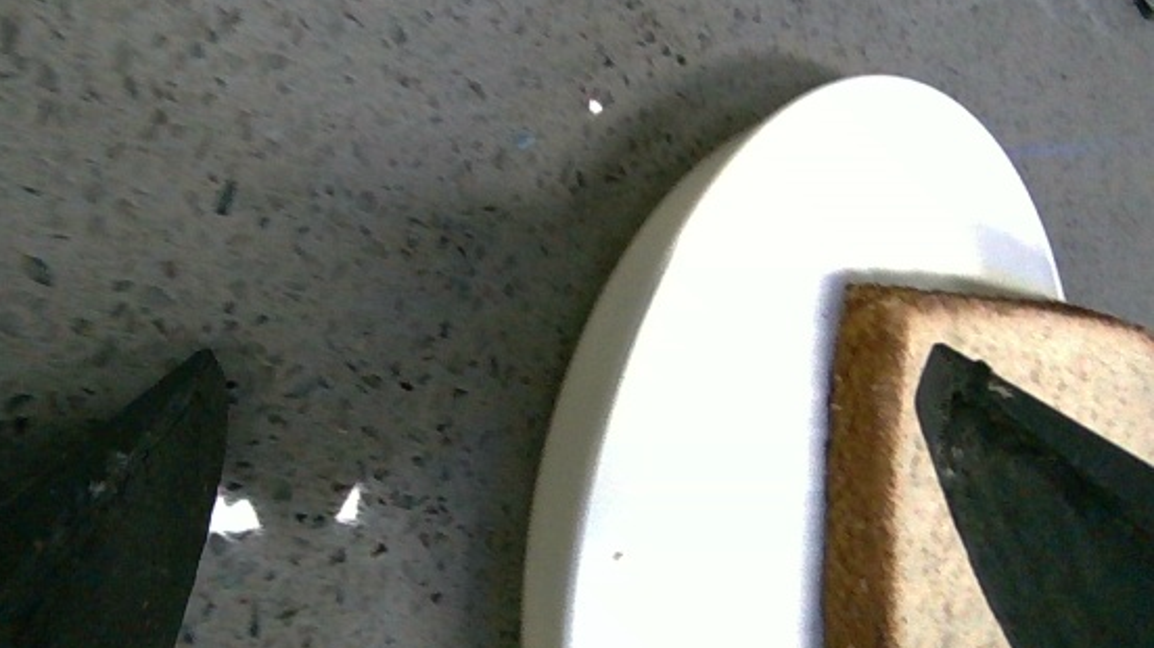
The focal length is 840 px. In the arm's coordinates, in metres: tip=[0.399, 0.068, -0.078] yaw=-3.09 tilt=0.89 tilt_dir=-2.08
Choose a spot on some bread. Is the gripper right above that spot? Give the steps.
Bread: pixel (914, 638)
Going straight down, the gripper lands at: (460, 372)
Offset right in the image ≈ 0.102 m
Offset up in the image ≈ -0.049 m
Image right, in the arm's axes = (cos(yaw), sin(yaw)) = (cos(-3.09), sin(-3.09)) = (-0.999, -0.052)
Image up, in the arm's axes = (-sin(yaw), cos(yaw)) = (0.052, -0.999)
Move = offset right * image right + offset up * image up = 0.102 * (-0.999, -0.052) + (-0.049) * (0.052, -0.999) = (-0.104, 0.044) m
New position = tip + move = (0.399, 0.068) + (-0.104, 0.044) = (0.295, 0.112) m
Length of the move = sqrt((-0.104)^2 + 0.044^2) = 0.113 m
Lined up (within 0.02 m)? 0.113 >= 0.02, so no
